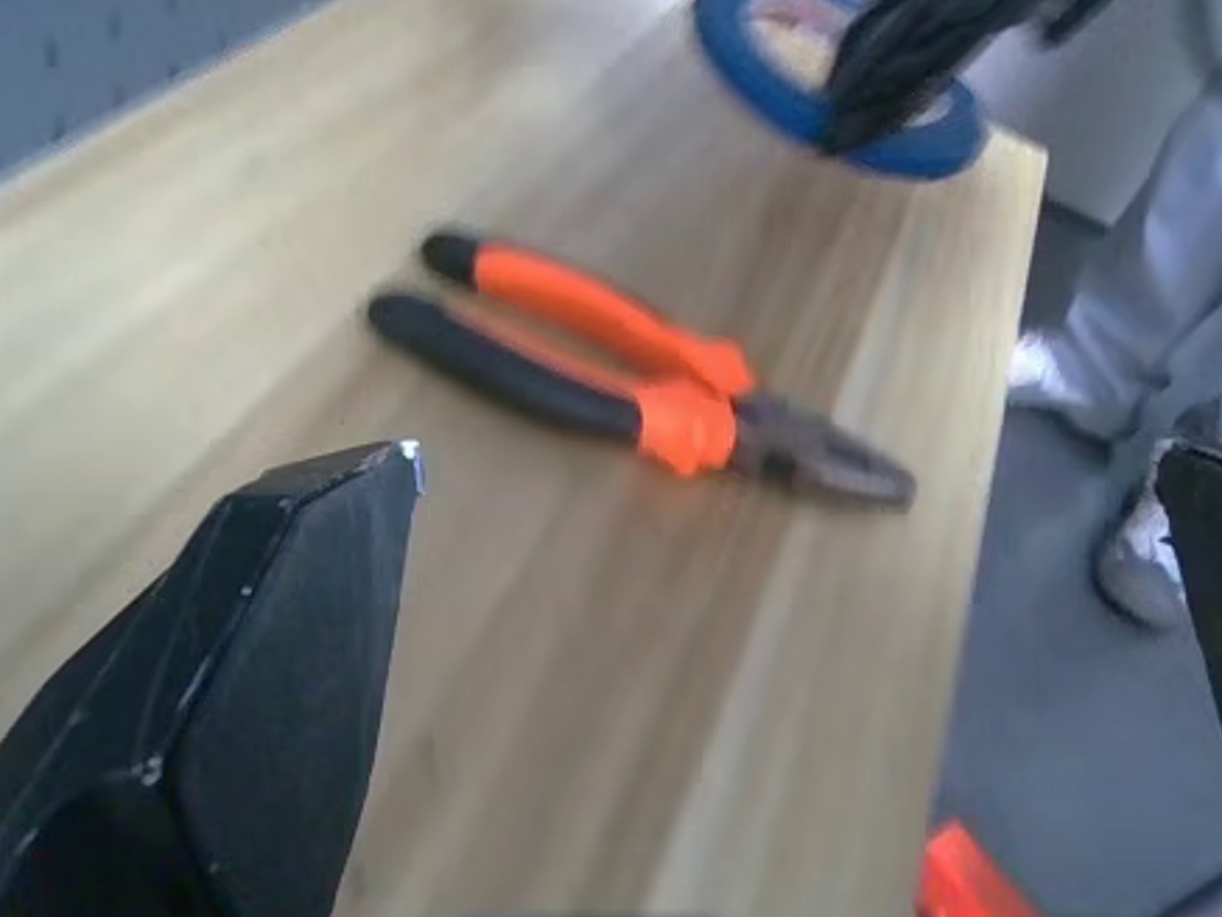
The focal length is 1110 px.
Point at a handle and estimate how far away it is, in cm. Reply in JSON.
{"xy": [538, 283], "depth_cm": 32.2}
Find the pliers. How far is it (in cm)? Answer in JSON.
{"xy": [692, 406], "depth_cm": 30.1}
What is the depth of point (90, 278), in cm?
29.2
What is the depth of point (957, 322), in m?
0.398
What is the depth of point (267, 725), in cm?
7.0
